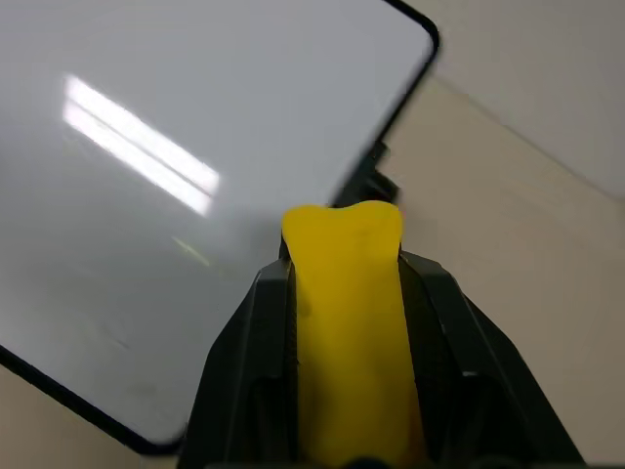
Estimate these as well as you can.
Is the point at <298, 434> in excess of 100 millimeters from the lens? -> no
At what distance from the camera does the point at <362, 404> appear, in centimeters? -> 7.7 centimeters
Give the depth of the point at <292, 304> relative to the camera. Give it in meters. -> 0.081 meters
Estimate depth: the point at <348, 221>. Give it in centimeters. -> 10.1 centimeters
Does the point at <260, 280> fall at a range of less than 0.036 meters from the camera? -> no
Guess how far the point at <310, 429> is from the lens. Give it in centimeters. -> 7.5 centimeters
